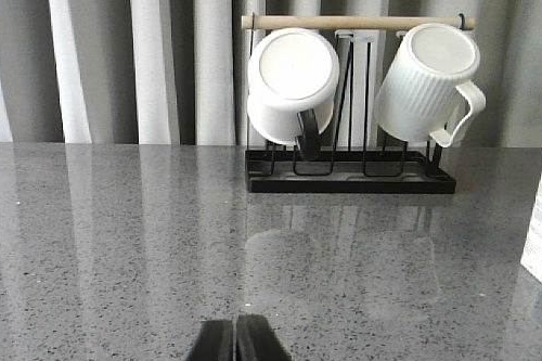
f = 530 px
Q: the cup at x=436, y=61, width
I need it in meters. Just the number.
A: 0.099
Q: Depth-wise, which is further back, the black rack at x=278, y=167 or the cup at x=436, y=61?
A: black rack
